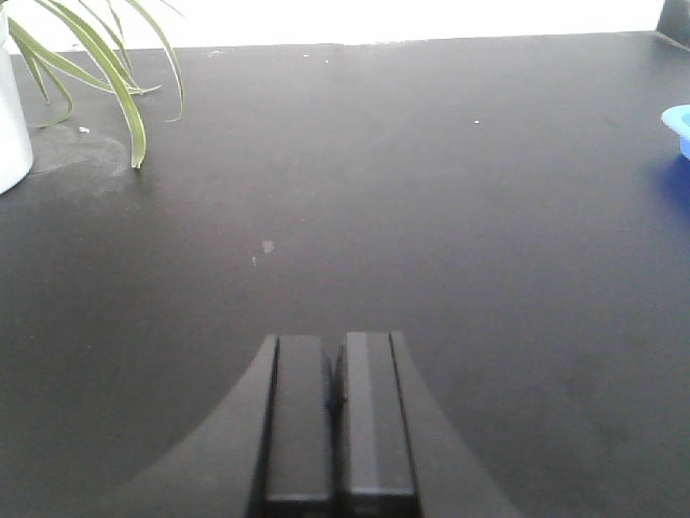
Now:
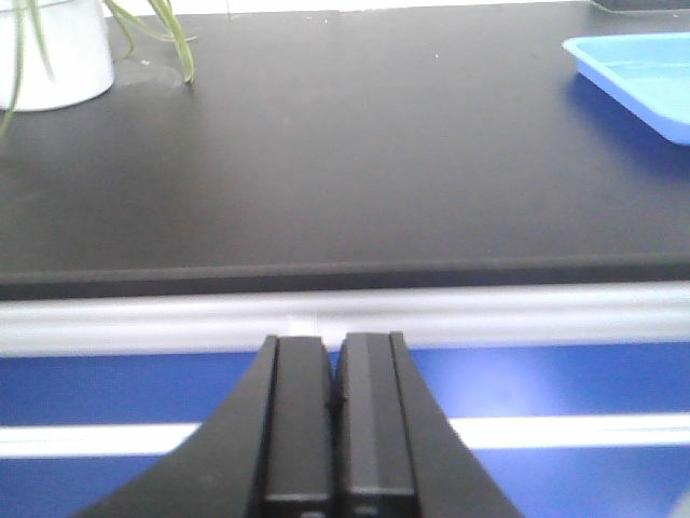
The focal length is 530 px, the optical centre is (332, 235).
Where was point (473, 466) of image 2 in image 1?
on the gripper
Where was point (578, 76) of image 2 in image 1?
[682, 159]
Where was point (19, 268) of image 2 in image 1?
out of view
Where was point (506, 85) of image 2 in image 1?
[584, 178]
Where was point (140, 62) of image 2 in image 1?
[78, 128]
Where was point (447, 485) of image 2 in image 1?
on the gripper
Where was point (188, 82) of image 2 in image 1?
[136, 168]
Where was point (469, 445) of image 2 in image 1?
out of view
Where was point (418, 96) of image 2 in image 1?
[461, 197]
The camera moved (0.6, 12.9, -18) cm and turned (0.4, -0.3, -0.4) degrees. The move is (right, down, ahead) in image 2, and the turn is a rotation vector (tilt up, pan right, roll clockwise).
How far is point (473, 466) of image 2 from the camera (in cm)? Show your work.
Match in image 1: it moves with the camera, so can't triangulate
Depth by eye ≈ 7.4 cm
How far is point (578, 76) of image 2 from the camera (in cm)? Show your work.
Match in image 1: (682, 159)
Lens distortion: small
Without the rotation = (682, 159) rotated by (-0.4, 0.3, 0.4) degrees = (686, 165)
Parallax in x = 686 - 578 = 108 px
Pixels from centre = 686 - 332 = 354 px
Depth = (focal length * move right - pixels from centre * move ahead) / parallax = (530 * 0.6 - 354 * (-18)) / 108 = (318 - (-6372)) / 108 = 6690 / 108 = 61.9 cm
